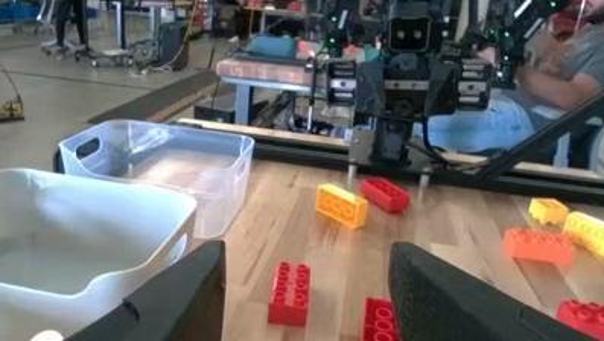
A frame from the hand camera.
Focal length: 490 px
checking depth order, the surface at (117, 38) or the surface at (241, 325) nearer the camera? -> The surface at (241, 325).
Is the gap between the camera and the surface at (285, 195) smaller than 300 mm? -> No.
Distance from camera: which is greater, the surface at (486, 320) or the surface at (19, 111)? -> The surface at (19, 111).
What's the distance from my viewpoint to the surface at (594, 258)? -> 571 mm.
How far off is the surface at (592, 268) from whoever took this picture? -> 546 mm.
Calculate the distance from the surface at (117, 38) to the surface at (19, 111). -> 1448 mm.
